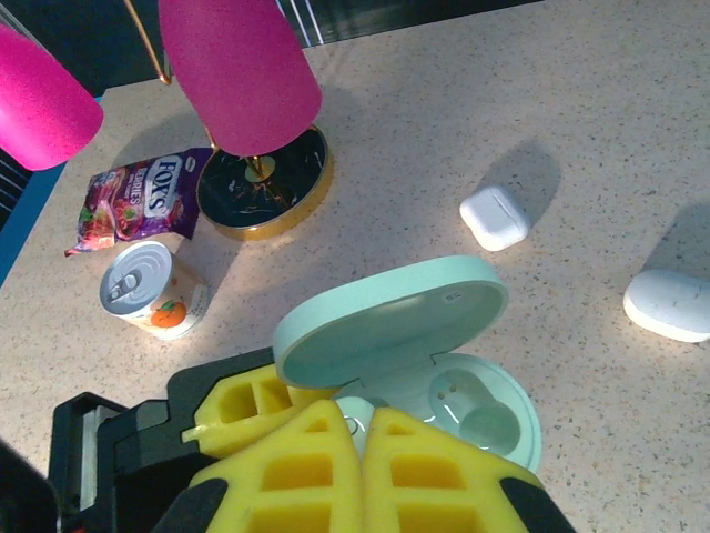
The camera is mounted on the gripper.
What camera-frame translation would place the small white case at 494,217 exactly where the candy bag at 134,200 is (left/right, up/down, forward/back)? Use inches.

Left by 14.2 inches / up by 1.3 inches / forward by 4.7 inches

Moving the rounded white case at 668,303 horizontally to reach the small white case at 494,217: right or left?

Left

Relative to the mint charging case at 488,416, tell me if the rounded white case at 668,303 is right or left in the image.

Right

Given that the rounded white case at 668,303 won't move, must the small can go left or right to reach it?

Right

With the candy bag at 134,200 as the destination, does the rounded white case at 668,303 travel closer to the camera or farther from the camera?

Farther

